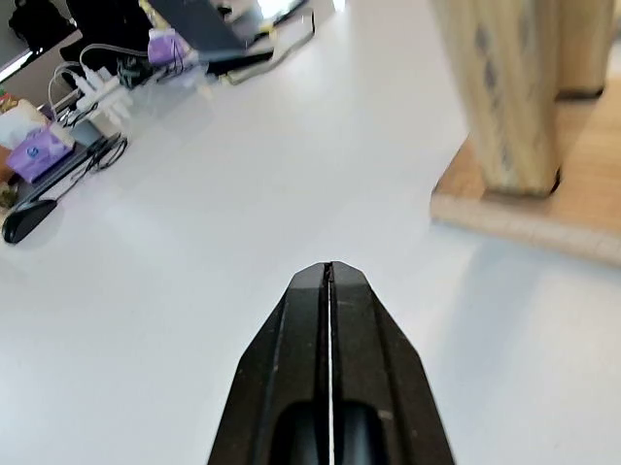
Operator: In terms of distance to the camera, which is greater: the spot at (570, 258) or the spot at (68, 171)?
Robot: The spot at (68, 171).
Operator: Which is nearer to the camera, would you say: the spot at (539, 143) or the spot at (424, 229)?
Robot: The spot at (539, 143).
Operator: Depth reading at the spot at (581, 355)?
Robot: 13.9 centimetres.
Operator: Compute the depth of the spot at (33, 127) in camera coordinates.
Robot: 68.3 centimetres.
Operator: What's the camera's distance to the spot at (509, 351)?
Robot: 15.3 centimetres.
